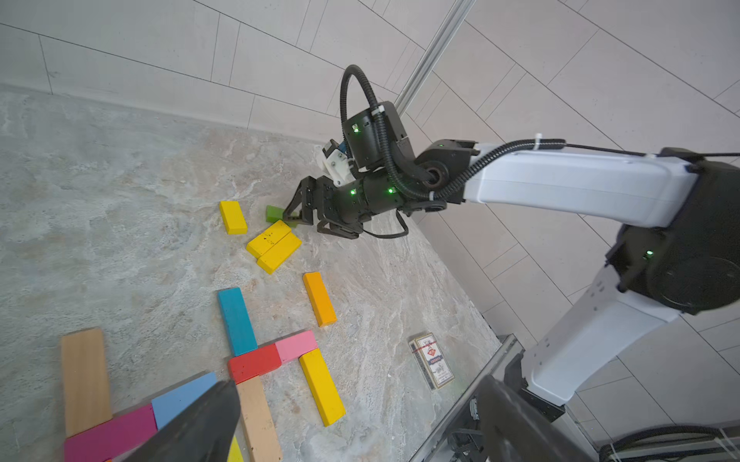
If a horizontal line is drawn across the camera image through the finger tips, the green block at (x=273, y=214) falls above it.
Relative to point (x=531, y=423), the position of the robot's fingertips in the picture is higher.
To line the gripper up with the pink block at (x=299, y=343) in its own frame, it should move 8.8 cm left and 20.6 cm down.
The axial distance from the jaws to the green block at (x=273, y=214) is 40.6 cm.
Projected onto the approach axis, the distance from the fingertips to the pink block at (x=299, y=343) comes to 21.2 cm.
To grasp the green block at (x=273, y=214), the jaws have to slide left.
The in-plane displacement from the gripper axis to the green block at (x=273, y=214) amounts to 16.6 cm left and 9.2 cm down.
